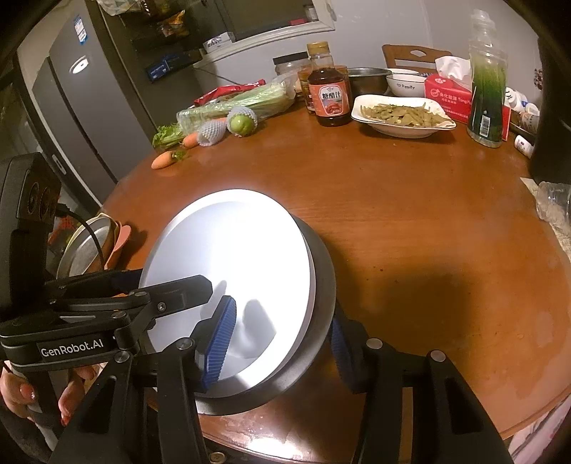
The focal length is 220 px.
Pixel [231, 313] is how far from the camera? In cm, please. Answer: Maybe 10.2 centimeters.
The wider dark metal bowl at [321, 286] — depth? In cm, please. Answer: Around 10.6 centimeters.
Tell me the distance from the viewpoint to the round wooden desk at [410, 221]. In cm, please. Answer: It's 17.2 centimeters away.
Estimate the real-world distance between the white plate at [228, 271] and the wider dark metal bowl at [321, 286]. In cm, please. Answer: Roughly 6.4 centimeters in a straight line.
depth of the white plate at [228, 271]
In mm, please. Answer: Maybe 140 millimeters.
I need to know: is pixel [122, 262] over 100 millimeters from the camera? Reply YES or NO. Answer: YES
